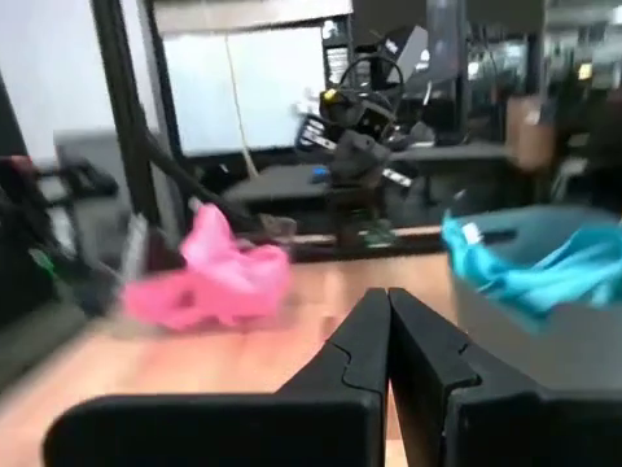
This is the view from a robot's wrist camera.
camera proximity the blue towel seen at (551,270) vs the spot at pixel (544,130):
The blue towel seen at (551,270)
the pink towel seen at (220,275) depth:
1.7 ft
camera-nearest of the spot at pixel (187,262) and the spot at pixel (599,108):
The spot at pixel (187,262)
